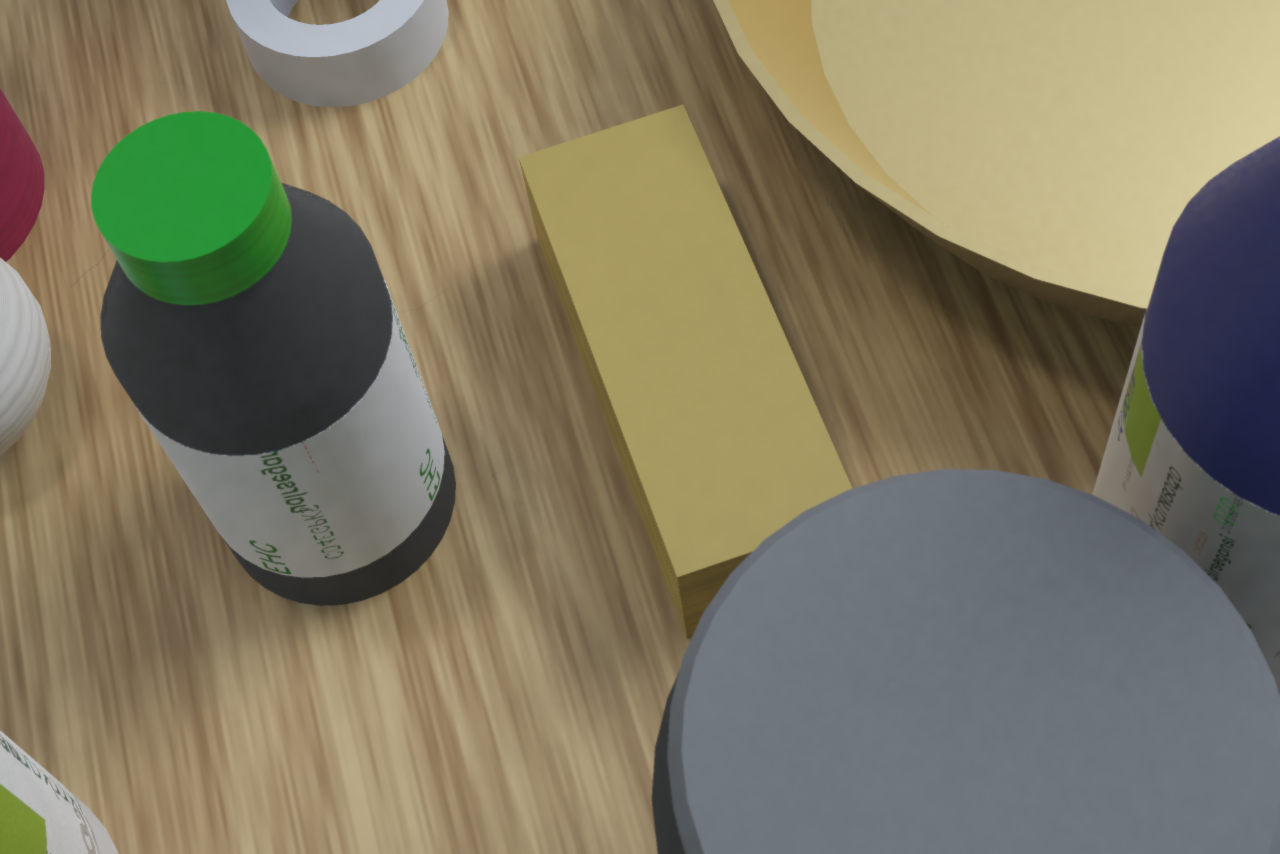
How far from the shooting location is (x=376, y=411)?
34.6cm

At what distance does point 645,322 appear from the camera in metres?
0.384

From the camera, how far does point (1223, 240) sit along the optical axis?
0.855 ft

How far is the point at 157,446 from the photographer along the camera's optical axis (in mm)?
417

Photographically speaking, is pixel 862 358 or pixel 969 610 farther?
pixel 862 358

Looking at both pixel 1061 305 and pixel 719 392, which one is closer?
pixel 719 392

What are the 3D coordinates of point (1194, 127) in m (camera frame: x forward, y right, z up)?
(0.430, 0.127, 0.069)

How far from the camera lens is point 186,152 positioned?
309 millimetres

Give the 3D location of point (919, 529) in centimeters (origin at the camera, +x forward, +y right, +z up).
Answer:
(25.7, 3.8, -1.4)

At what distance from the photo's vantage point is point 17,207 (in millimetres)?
441

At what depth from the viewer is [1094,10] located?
448 mm

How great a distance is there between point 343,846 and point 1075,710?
0.582 feet

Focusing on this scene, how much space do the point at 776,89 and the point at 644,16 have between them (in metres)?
0.082

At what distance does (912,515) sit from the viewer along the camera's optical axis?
25.8 centimetres

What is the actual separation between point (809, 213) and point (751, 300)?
0.055 m

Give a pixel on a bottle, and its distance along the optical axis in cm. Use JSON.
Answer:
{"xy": [269, 362], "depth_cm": 32.0}

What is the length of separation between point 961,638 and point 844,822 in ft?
0.097
